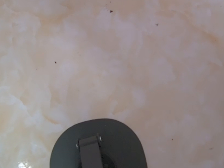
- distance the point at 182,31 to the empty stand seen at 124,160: 0.12 m
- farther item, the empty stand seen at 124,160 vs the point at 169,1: The point at 169,1
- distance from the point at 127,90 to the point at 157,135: 0.05 m
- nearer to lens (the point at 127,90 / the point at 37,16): The point at 127,90
